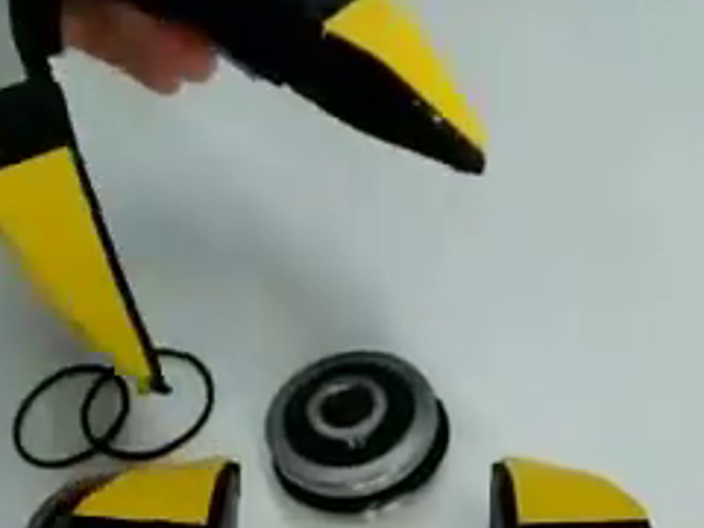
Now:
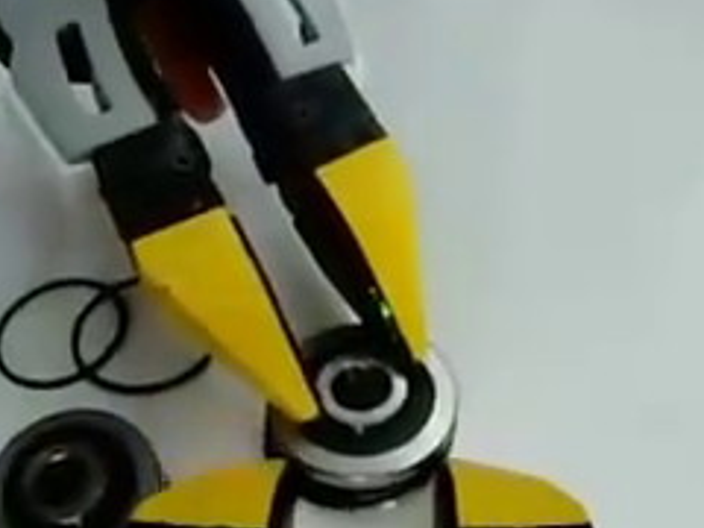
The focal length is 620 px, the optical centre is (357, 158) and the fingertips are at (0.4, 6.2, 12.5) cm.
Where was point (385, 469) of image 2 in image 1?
[379, 473]
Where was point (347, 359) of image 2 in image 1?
[336, 382]
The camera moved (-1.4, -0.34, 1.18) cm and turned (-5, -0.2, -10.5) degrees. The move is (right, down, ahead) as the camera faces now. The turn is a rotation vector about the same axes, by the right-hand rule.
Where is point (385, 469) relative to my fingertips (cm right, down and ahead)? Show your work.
Same point in image 1: (379, 473)
Lens distortion: too large to triangulate
Estimated depth ≈ 11.2 cm
Right of the camera ≈ 0.6 cm
Down from the camera ≈ 6.2 cm
From the fingertips = (right, down, depth) − fingertips = (0.6, 6.2, 11.2) − (0.4, 6.2, 12.5) = (0.2, 0.0, -1.3) cm
Is that point where the fingertips would close? yes
